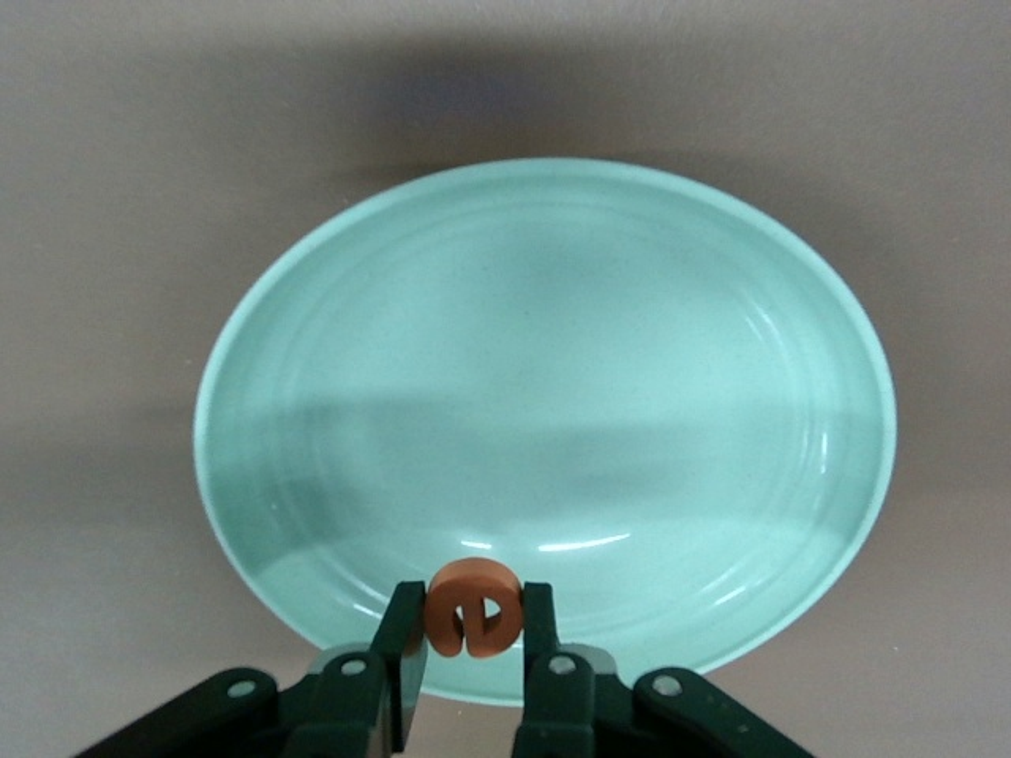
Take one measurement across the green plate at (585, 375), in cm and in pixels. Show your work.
True span ≈ 18.6 cm
Edge pixels: (205, 373), (892, 454)
Span in pixels = √((892 − 205)² + (454 − 373)²) = 692 px
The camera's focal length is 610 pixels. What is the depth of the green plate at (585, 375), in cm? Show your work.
Depth = focal length × true span / span in pixels = 610 × 18.6 / 692 = 16.4 cm
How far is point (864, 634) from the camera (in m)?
0.25
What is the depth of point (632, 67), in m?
0.14
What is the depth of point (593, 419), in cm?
18.7
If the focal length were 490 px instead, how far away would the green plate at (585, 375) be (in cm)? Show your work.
Depth = focal length × true span / span in pixels = 490 × 18.6 / 692 = 13.2 cm
